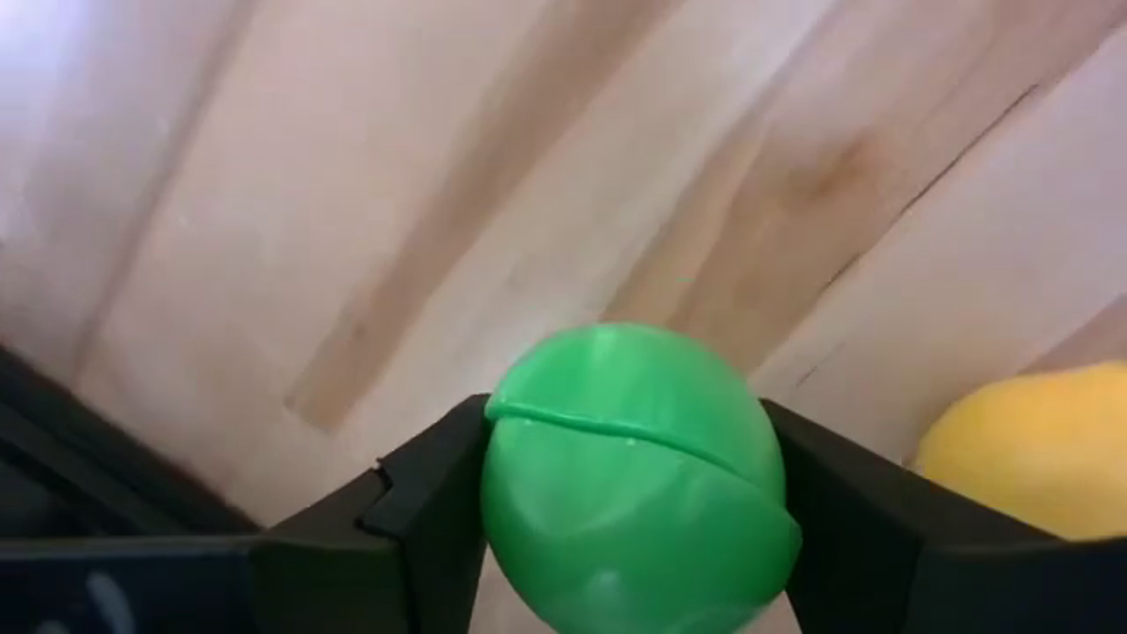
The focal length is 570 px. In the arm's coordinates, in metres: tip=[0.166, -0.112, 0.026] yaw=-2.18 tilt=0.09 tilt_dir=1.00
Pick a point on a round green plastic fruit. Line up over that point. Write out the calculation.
Round green plastic fruit: pixel (629, 476)
Going straight down, the gripper lands at: (621, 422)
Gap right in the image ≈ 0.001 m
Gap up in the image ≈ 0.012 m (measured parallel to the ground, though from here the point appears below the landing spot)
Image right, in the arm's axes = (cos(yaw), sin(yaw)) = (cos(-2.18), sin(-2.18)) = (-0.572, -0.820)
Image up, in the arm's axes = (-sin(yaw), cos(yaw)) = (0.820, -0.572)
Move = gap right × image right + gap up × image up = 0.001 × (-0.572, -0.820) + 0.012 × (0.820, -0.572) = (0.009, -0.008) m
New position = tip + move = (0.166, -0.112) + (0.009, -0.008) = (0.175, -0.120) m
Length of the move = √(0.009² + (-0.008)²) = 0.012 m
Already lined up (within 0.02 m)? 0.012 < 0.02, so yes
